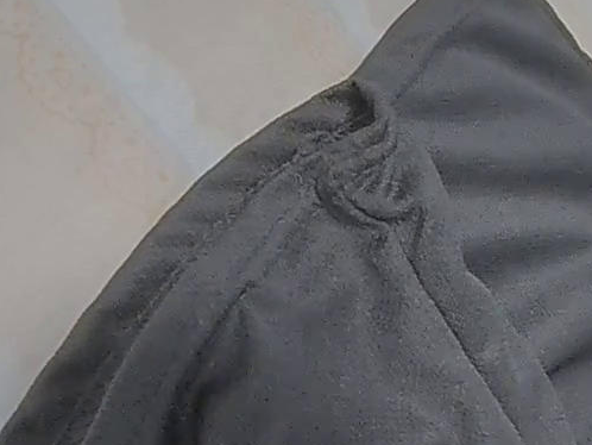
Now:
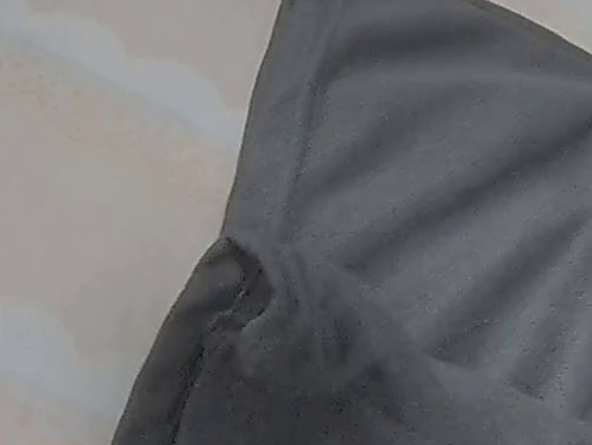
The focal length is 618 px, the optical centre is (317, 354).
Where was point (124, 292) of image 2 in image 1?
[246, 97]
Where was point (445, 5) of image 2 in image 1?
[557, 41]
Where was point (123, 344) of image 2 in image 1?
[229, 130]
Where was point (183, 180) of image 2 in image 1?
[320, 51]
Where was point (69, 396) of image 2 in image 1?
[174, 142]
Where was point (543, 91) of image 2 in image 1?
out of view
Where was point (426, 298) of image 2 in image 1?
[459, 224]
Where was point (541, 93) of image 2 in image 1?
out of view
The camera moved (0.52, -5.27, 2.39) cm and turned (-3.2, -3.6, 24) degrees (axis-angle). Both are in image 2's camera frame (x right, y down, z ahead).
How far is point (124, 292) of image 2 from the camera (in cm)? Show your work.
Match in image 1: (246, 97)
Lens distortion: too large to triangulate
Depth by eye ≈ 13.5 cm
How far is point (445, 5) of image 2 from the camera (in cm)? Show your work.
Match in image 1: (557, 41)
Lens distortion: too large to triangulate
Depth by eye ≈ 18.8 cm
